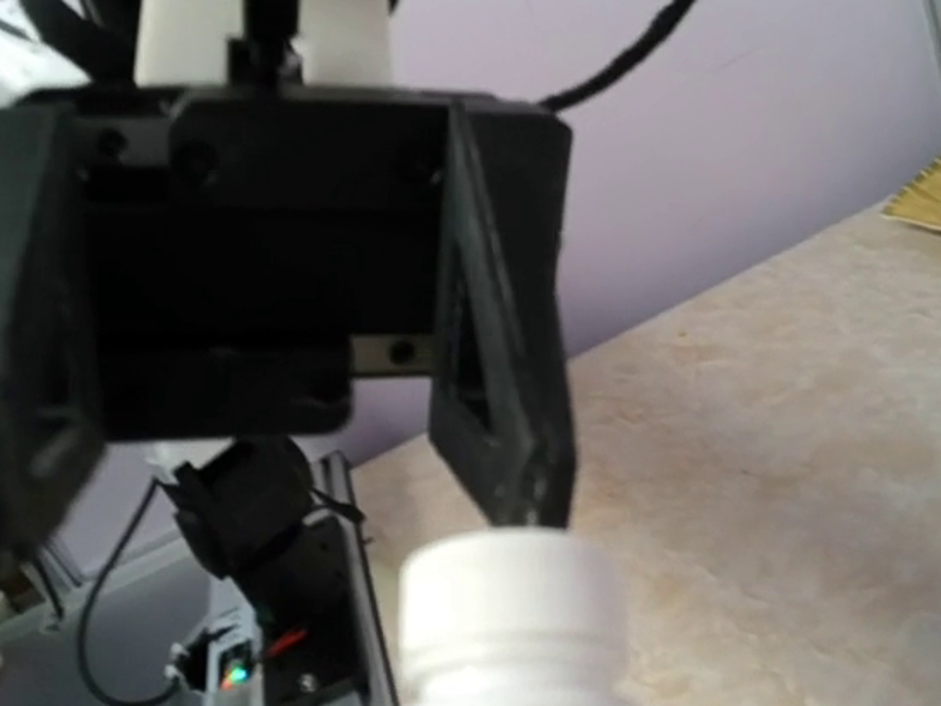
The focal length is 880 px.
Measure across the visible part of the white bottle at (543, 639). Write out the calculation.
Physical size: about 2.4 cm
Endpoints: (400, 639), (625, 639)
Size in the image = 625 - 400 = 225 px
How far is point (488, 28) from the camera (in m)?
0.72
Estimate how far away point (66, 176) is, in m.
0.13
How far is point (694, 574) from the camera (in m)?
0.49
